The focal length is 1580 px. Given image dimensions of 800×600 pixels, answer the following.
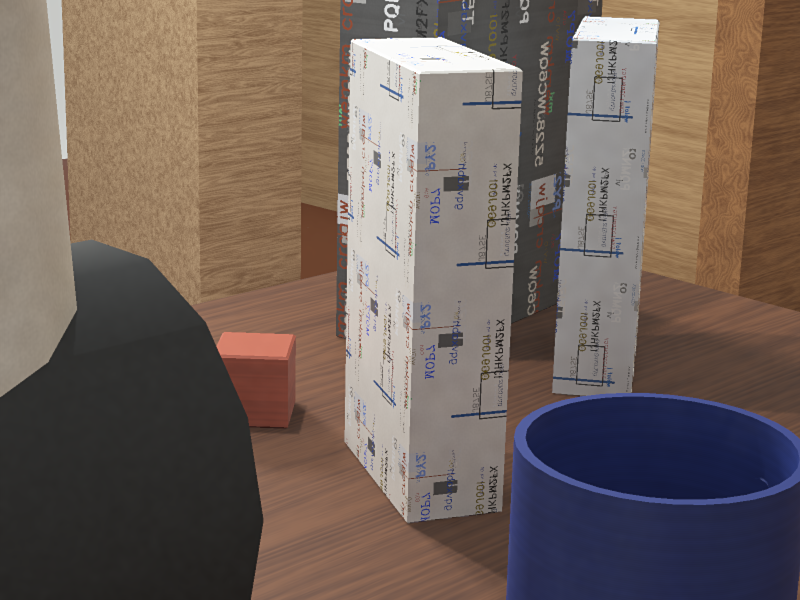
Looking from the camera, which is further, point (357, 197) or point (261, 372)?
point (261, 372)

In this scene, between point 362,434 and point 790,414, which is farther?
point 790,414

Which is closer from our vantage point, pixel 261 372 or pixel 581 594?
pixel 581 594

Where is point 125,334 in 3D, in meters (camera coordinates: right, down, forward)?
(-0.050, 0.006, 0.290)

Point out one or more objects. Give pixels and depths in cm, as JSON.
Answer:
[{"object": "box", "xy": [604, 204], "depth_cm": 71.5}]

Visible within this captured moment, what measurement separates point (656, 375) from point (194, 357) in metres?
0.508

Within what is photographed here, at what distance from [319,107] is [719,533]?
466.2 cm

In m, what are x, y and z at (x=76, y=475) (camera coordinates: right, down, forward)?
(-0.056, 0.030, 0.271)

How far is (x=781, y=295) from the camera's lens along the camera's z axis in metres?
3.054

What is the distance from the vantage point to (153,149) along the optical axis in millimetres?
3338

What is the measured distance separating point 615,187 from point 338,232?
15.8 cm

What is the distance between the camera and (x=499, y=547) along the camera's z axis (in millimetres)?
587

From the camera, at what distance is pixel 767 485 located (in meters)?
0.432

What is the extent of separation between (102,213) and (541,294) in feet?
9.071

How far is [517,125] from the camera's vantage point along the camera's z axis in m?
0.572

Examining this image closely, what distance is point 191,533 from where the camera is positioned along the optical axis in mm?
288

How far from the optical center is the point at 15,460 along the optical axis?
10.45 inches

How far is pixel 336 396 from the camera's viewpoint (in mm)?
736
